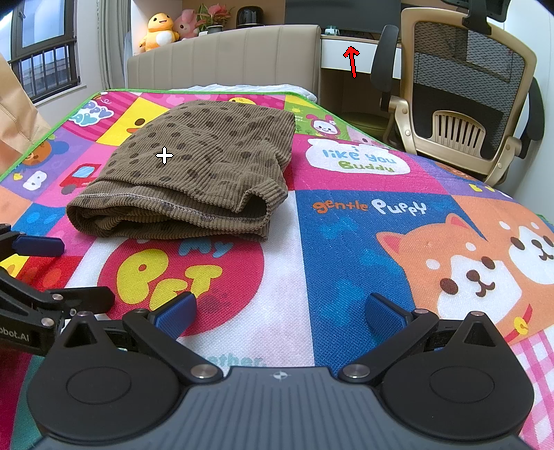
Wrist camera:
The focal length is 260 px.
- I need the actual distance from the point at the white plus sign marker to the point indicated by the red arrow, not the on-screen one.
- Approx. 111.2 centimetres
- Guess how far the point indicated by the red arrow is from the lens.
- Approx. 90.3 centimetres
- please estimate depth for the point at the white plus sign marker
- Approx. 20.6 centimetres
